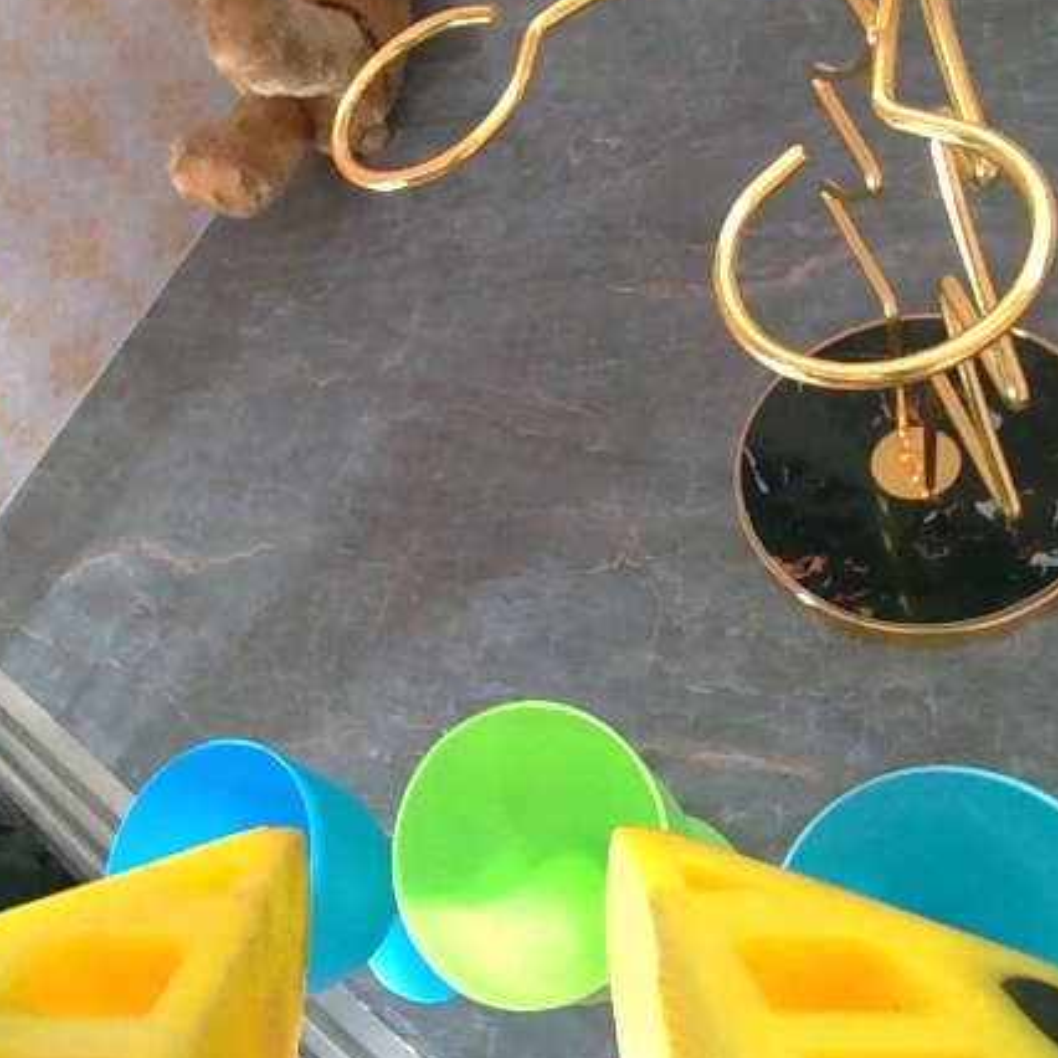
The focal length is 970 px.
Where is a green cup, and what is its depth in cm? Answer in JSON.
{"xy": [510, 813], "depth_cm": 32.8}
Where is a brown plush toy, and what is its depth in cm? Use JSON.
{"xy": [294, 26], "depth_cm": 56.3}
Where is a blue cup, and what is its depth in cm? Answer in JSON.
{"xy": [957, 845], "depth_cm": 26.9}
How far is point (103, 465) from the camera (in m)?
0.680
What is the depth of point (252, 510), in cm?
60.1
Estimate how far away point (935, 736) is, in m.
0.390
